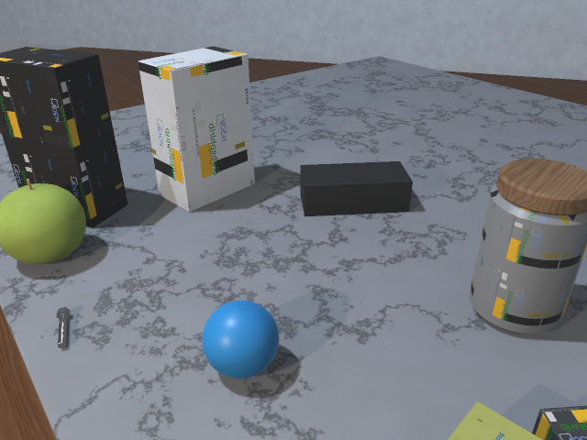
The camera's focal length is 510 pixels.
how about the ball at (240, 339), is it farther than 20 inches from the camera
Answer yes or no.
no
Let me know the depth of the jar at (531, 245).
around 14.3 inches
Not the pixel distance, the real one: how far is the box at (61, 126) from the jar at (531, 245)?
around 17.1 inches
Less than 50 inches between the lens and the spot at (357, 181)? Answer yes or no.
yes
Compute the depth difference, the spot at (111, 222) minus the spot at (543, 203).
around 8.6 inches
